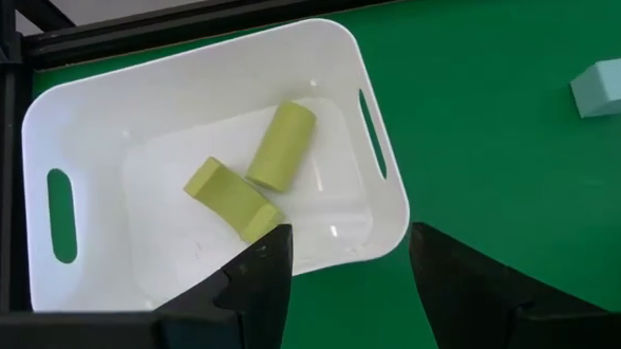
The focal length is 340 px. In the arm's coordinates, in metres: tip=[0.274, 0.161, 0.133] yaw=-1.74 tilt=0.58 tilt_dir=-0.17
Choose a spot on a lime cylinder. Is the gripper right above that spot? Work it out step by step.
Lime cylinder: at (286, 140)
Spot straight below the gripper: (334, 253)
Error right in the image ≈ -0.034 m
Error up in the image ≈ 0.079 m
Image right, in the arm's axes = (cos(yaw), sin(yaw)) = (cos(-1.74), sin(-1.74)) = (-0.168, -0.986)
Image up, in the arm's axes = (-sin(yaw), cos(yaw)) = (0.986, -0.168)
Move = error right × image right + error up × image up = -0.034 × (-0.168, -0.986) + 0.079 × (0.986, -0.168) = (0.084, 0.020) m
Goal = tip + move = (0.274, 0.161) + (0.084, 0.020) = (0.358, 0.181) m
Distance to move = √(0.084² + 0.020²) = 0.086 m
Lined up (within 0.02 m)? 0.086 ≥ 0.02, so no
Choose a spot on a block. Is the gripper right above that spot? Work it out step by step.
Block: at (609, 88)
Spot straight below the gripper: (334, 253)
Error right in the image ≈ 0.187 m
Error up in the image ≈ 0.108 m
Image right, in the arm's axes = (cos(yaw), sin(yaw)) = (cos(-1.74), sin(-1.74)) = (-0.168, -0.986)
Image up, in the arm's axes = (-sin(yaw), cos(yaw)) = (0.986, -0.168)
Move = error right × image right + error up × image up = 0.187 × (-0.168, -0.986) + 0.108 × (0.986, -0.168) = (0.075, -0.203) m
Goal = tip + move = (0.274, 0.161) + (0.075, -0.203) = (0.349, -0.042) m
Distance to move = √(0.075² + (-0.203)²) = 0.216 m
Lined up (within 0.02 m)? 0.216 ≥ 0.02, so no
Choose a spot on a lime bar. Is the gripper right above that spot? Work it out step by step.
Lime bar: at (215, 185)
Spot straight below the gripper: (334, 253)
Error right in the image ≈ -0.082 m
Error up in the image ≈ 0.047 m
Image right, in the arm's axes = (cos(yaw), sin(yaw)) = (cos(-1.74), sin(-1.74)) = (-0.168, -0.986)
Image up, in the arm's axes = (-sin(yaw), cos(yaw)) = (0.986, -0.168)
Move = error right × image right + error up × image up = -0.082 × (-0.168, -0.986) + 0.047 × (0.986, -0.168) = (0.060, 0.073) m
Goal = tip + move = (0.274, 0.161) + (0.060, 0.073) = (0.334, 0.234) m
Distance to move = √(0.060² + 0.073²) = 0.094 m
Lined up (within 0.02 m)? 0.094 ≥ 0.02, so no
